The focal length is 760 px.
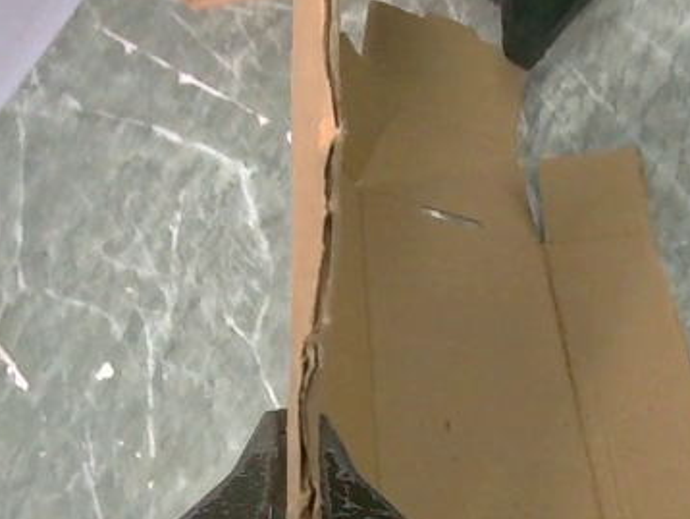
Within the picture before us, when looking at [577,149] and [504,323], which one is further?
[577,149]

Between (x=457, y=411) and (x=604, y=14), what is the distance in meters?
0.230

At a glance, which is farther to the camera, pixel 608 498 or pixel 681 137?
pixel 681 137

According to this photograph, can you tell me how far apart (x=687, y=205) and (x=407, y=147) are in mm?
124

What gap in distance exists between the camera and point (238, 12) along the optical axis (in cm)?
52.4

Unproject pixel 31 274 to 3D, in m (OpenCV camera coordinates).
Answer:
(-0.215, 0.011, 0.509)

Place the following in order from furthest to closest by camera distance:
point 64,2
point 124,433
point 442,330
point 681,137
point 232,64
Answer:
point 64,2, point 232,64, point 124,433, point 681,137, point 442,330

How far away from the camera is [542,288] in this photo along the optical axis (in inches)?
12.42

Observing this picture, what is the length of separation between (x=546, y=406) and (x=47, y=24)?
52.4cm

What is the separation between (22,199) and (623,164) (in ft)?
1.346

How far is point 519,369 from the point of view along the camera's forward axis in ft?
0.968

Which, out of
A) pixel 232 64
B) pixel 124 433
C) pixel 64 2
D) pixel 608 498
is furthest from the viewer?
pixel 64 2

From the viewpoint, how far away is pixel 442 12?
1.457ft

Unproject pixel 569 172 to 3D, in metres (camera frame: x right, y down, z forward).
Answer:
(0.104, -0.039, 0.362)

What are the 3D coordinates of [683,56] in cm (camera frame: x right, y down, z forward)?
(15.7, -9.3, 36.9)

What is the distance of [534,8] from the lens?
11.80 inches

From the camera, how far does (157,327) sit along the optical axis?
440 millimetres

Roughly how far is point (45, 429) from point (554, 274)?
314 millimetres

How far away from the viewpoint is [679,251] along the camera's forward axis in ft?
1.085

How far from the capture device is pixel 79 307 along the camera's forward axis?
47.5cm

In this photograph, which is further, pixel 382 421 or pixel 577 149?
pixel 577 149

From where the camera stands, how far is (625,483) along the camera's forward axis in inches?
10.56

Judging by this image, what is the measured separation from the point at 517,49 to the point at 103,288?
293 millimetres
